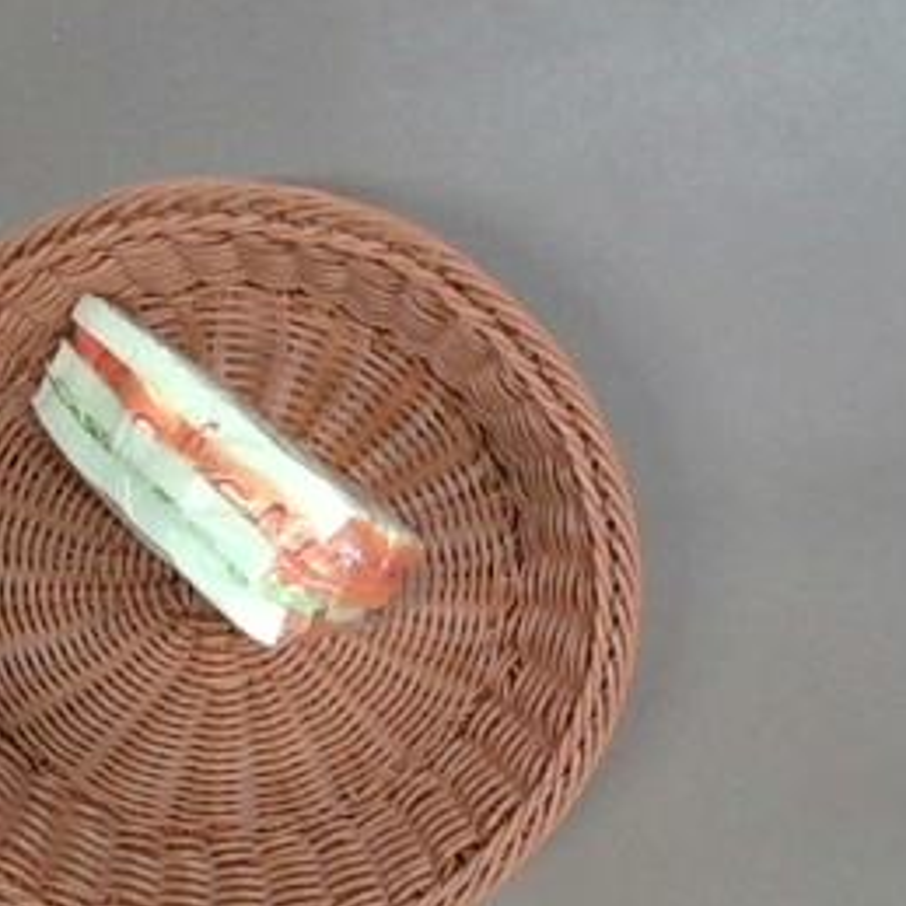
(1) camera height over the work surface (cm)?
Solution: 51 cm
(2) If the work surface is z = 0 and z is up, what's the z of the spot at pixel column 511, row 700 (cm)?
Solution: 3 cm
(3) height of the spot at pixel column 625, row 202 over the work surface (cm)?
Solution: 0 cm
